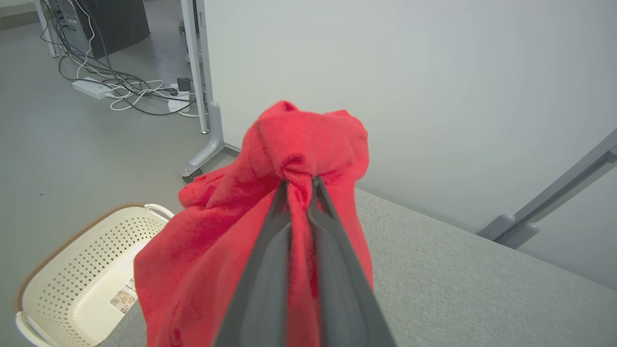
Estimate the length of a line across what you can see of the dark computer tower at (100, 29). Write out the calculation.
True span ≈ 51.4 cm
Endpoints: (60, 29), (148, 29)
Span in the image = 148 − 60 = 88 px
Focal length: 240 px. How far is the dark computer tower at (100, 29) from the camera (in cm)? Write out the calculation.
Distance from the camera = focal length × true span ÷ span in the image = 240 × 51.4 ÷ 88 = 140.2 cm
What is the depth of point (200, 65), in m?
0.86
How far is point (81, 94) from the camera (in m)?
1.14
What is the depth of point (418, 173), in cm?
65.3
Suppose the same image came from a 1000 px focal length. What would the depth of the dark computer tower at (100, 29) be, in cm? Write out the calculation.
Distance from the camera = focal length × true span ÷ span in the image = 1000 × 51.4 ÷ 88 = 584.1 cm
